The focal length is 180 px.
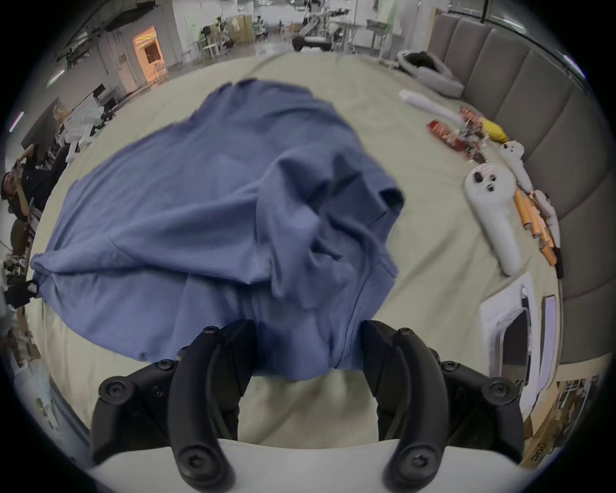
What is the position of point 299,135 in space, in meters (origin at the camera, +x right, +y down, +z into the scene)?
(-0.009, -0.122, 0.178)

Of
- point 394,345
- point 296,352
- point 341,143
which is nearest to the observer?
point 394,345

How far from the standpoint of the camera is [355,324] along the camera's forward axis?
11.4cm

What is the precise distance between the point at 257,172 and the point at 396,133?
0.600 feet

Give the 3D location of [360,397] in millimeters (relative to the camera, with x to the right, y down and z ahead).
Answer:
(35, 100, 90)

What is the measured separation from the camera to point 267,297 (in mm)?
120

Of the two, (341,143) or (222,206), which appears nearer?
(222,206)

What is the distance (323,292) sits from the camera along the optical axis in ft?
0.391

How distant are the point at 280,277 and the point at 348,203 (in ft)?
0.256

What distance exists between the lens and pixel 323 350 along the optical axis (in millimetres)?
105

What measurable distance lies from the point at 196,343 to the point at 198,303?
0.188ft

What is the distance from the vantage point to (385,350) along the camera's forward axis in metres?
0.077

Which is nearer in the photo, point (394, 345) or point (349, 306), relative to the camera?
point (394, 345)

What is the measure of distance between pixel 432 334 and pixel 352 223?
106 mm

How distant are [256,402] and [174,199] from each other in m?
0.194

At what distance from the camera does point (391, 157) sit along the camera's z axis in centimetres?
16.9

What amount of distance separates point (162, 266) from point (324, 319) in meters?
0.138

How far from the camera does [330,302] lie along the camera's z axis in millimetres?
119

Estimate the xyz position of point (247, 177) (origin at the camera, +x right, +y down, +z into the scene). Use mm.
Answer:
(-55, -64, 155)

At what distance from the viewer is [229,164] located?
0.164 metres

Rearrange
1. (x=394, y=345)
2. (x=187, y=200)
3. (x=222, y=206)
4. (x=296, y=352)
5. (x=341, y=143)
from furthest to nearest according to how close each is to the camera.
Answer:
(x=341, y=143), (x=187, y=200), (x=222, y=206), (x=296, y=352), (x=394, y=345)

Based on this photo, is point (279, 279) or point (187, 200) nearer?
point (279, 279)

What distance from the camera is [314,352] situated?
0.340 ft
